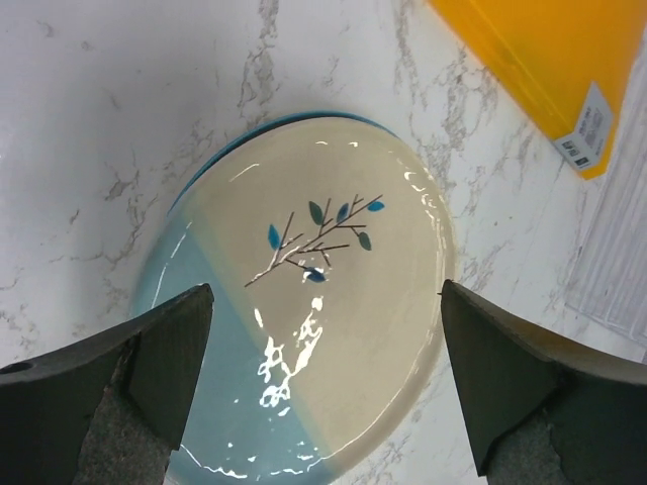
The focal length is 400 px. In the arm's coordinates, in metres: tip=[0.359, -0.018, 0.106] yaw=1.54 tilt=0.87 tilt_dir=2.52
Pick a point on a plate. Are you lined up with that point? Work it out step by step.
Plate: pixel (315, 229)
Going straight down, the gripper lands at: (270, 268)
Error right in the image ≈ 0.026 m
Error up in the image ≈ 0.016 m
Image right, in the arm's axes = (cos(yaw), sin(yaw)) = (cos(1.54), sin(1.54)) = (0.031, 1.000)
Image up, in the arm's axes = (-sin(yaw), cos(yaw)) = (-1.000, 0.031)
Move = error right * image right + error up * image up = 0.026 * (0.031, 1.000) + 0.016 * (-1.000, 0.031) = (-0.015, 0.026) m
Goal = tip + move = (0.359, -0.018) + (-0.015, 0.026) = (0.344, 0.008) m
Length of the move = sqrt((-0.015)^2 + 0.026^2) = 0.030 m
Lined up (within 0.02 m)? 0.030 >= 0.02, so no
